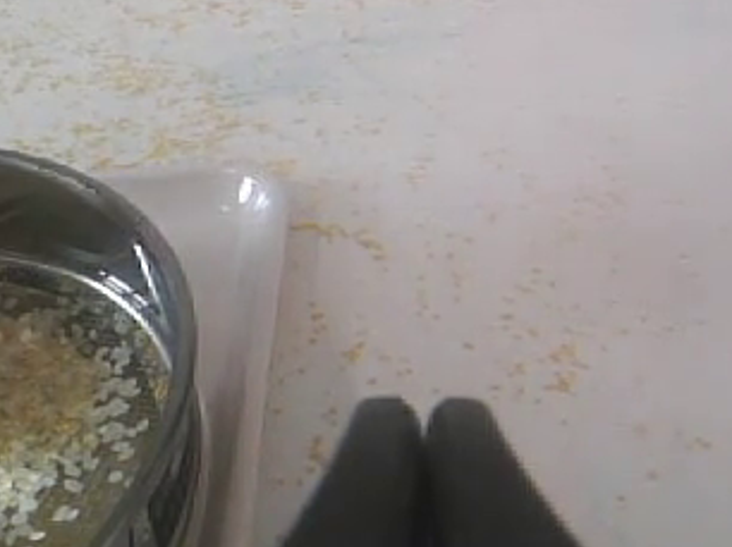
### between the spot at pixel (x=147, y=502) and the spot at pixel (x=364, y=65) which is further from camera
the spot at pixel (x=364, y=65)

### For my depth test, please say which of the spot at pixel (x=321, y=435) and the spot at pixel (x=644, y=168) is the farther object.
the spot at pixel (x=644, y=168)

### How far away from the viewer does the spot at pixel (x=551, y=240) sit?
0.374 meters

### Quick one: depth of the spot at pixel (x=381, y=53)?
0.471 meters

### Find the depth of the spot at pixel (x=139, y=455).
0.319 meters

